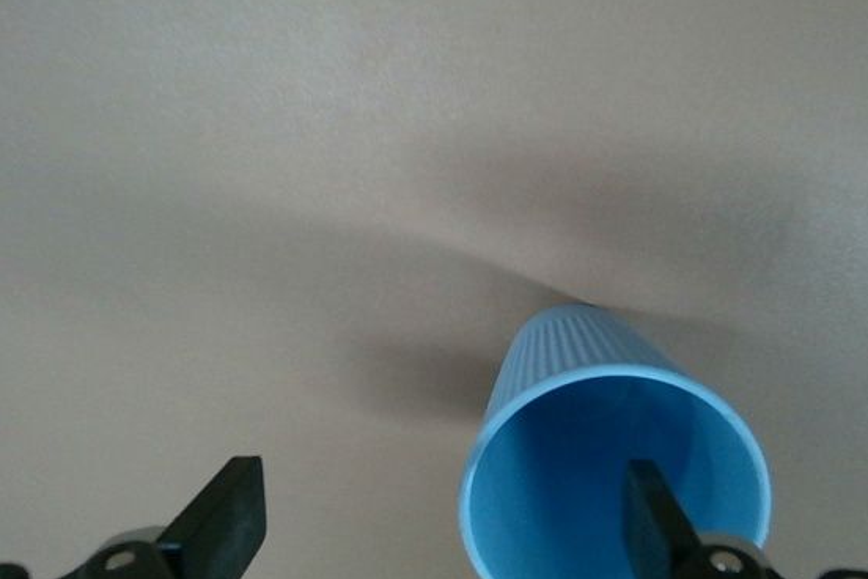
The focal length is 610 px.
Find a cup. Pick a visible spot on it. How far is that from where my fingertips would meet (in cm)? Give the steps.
Where the fingertips would meet: at (443, 495), depth: about 16.4 cm
Cup: at (587, 400), depth: about 25.9 cm
Forward = object depth - fingertip depth = 25.9 - 16.4 = 9.5 cm
Right of the fingertips: about 5.5 cm
Down from the fingertips: about -0.5 cm
Total distance = sqrt(forward^2 + right^2 + down^2) = sqrt(9.5^2 + 5.5^2 + (-0.5)^2) = 11.0 cm
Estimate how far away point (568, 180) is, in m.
0.245
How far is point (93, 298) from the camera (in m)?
0.263
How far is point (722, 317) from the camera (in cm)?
25.5
